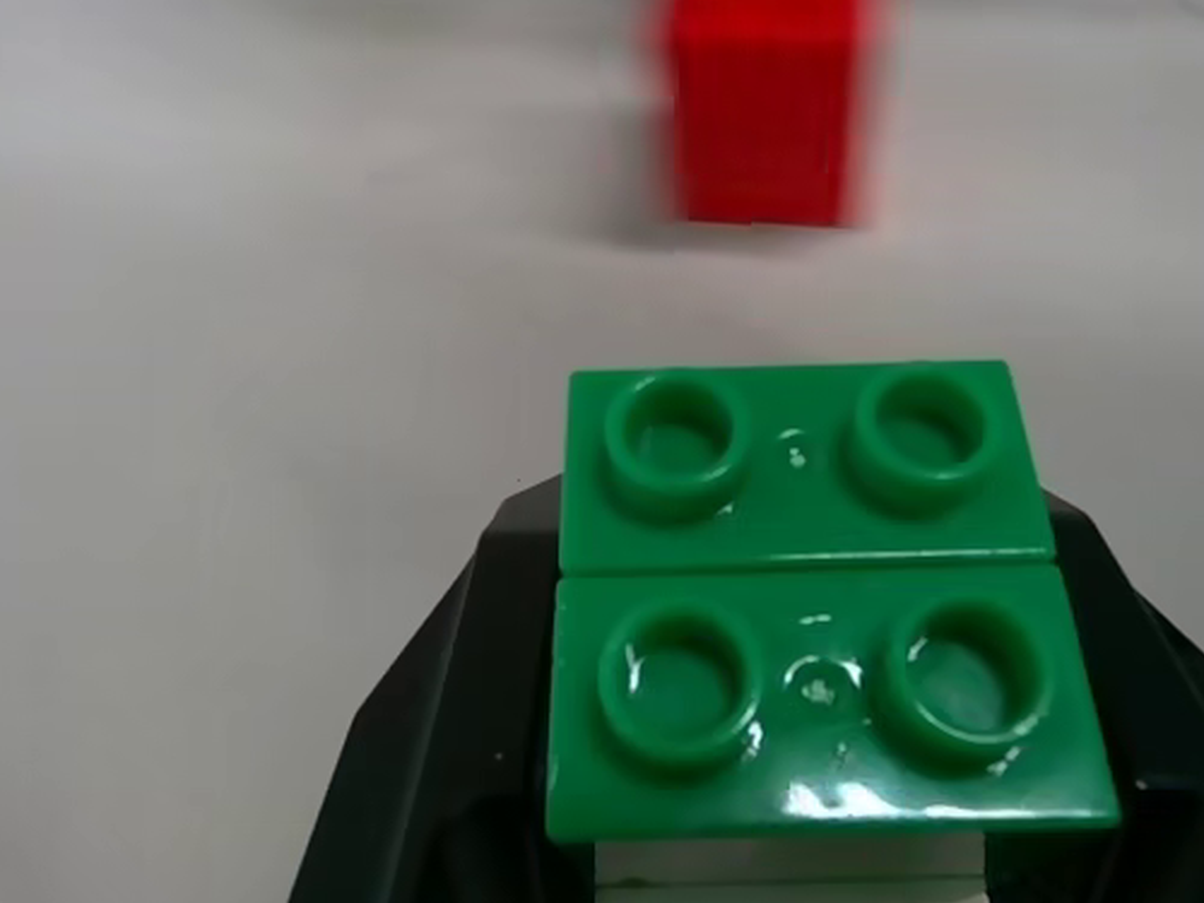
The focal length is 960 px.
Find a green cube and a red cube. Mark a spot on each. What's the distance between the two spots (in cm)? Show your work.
Green cube: pixel (740, 468), depth ~ 6.9 cm
Red cube: pixel (766, 3), depth ~ 12.5 cm
Offset across the image ~ 6.1 cm
Depth offset = 12.5 - 6.9 = 5.6 cm
Distance = sqrt(offset across the image**2 + depth offset**2) = sqrt(6.1**2 + 5.6**2) = 8.3 cm
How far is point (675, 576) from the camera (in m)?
0.068
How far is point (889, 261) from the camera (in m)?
0.145
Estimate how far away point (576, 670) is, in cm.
6.4
